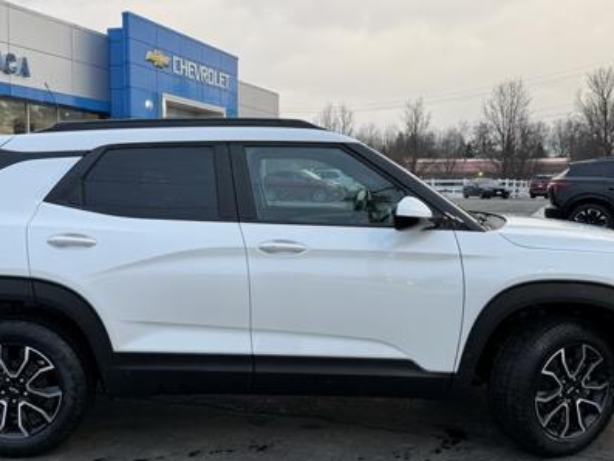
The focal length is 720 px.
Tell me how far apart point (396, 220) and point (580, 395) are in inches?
55.4

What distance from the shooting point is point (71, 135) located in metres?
4.07

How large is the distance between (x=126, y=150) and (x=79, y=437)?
172 cm

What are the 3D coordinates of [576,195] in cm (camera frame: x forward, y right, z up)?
(1351, 498, 64)

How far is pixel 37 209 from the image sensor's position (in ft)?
12.7

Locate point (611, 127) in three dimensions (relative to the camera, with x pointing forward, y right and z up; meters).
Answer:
(70.04, 29.07, 9.76)

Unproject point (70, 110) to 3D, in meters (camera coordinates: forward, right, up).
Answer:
(28.69, -9.37, 4.73)

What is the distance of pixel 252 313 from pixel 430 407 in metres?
1.67

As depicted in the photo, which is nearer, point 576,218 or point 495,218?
point 495,218

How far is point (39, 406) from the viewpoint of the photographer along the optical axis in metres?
3.85

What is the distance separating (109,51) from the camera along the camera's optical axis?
30116 mm

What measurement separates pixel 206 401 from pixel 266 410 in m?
0.46

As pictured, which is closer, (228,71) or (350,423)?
(350,423)

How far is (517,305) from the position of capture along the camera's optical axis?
373 cm

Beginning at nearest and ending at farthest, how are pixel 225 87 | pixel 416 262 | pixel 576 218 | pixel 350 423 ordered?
pixel 416 262 → pixel 350 423 → pixel 576 218 → pixel 225 87

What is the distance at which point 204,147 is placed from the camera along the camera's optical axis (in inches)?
156

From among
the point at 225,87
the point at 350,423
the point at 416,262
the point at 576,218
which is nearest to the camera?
the point at 416,262

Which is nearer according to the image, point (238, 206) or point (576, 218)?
point (238, 206)

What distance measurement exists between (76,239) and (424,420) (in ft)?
7.83

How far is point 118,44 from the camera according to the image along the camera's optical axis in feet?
97.2

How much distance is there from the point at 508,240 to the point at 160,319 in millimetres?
1881

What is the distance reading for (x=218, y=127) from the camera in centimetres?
403

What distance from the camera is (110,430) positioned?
4313 mm
